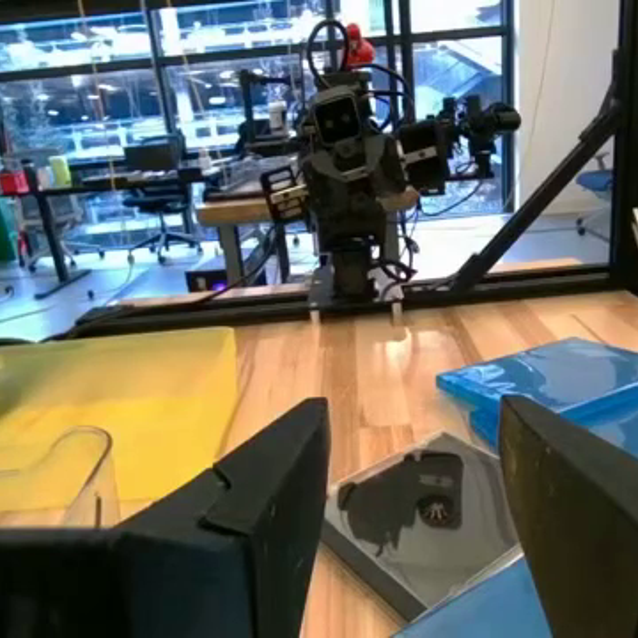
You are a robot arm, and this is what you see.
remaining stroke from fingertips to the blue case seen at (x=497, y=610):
118 mm
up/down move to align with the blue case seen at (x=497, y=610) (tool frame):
Down: 171 mm
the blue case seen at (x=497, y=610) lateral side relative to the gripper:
Right
